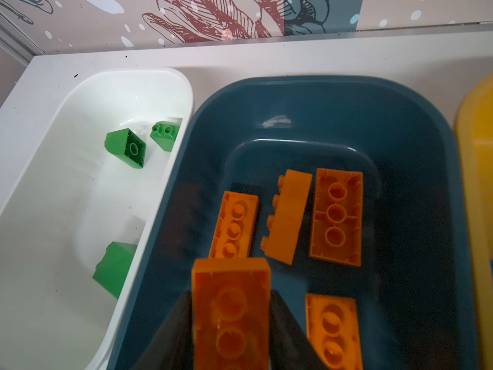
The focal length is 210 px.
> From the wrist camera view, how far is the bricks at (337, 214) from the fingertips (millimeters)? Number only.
104
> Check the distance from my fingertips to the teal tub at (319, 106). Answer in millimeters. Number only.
143
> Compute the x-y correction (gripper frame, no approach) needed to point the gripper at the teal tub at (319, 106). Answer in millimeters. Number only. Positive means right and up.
(71, 64)
